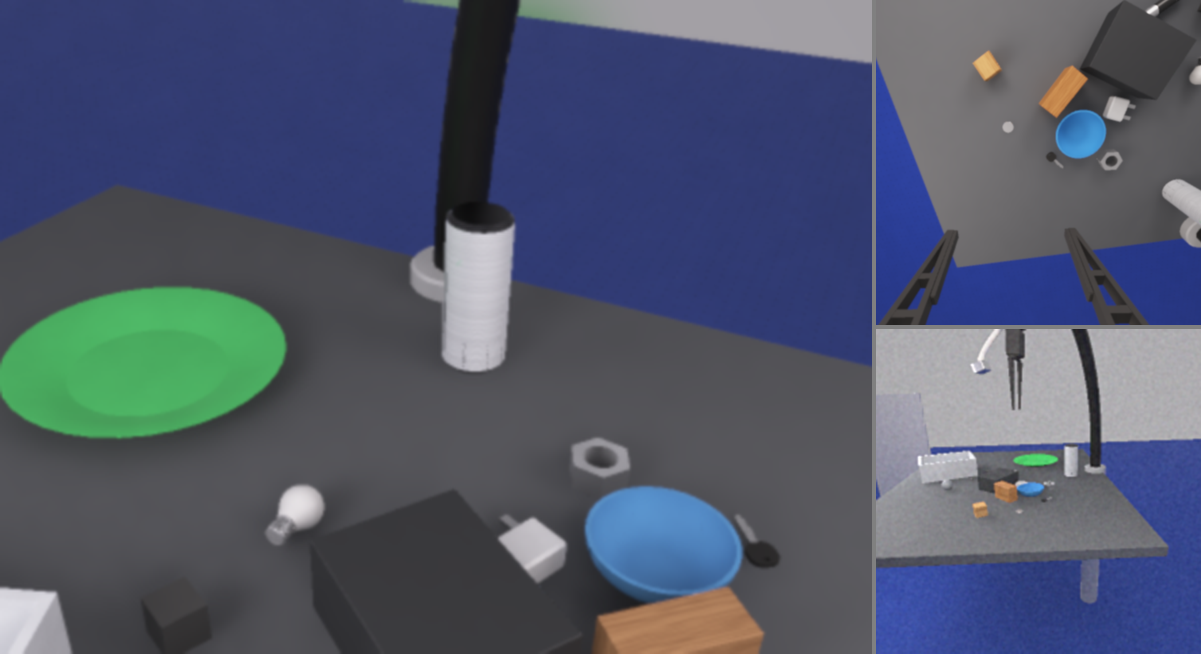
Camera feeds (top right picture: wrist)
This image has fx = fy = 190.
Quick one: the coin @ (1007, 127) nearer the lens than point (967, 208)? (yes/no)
yes

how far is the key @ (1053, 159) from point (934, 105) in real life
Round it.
Just about 27cm.

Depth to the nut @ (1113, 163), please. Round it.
About 44cm.

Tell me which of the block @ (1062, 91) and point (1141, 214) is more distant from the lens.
I think point (1141, 214).

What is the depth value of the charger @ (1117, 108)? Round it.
38cm or so.

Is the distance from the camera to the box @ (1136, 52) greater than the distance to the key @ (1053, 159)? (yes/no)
no

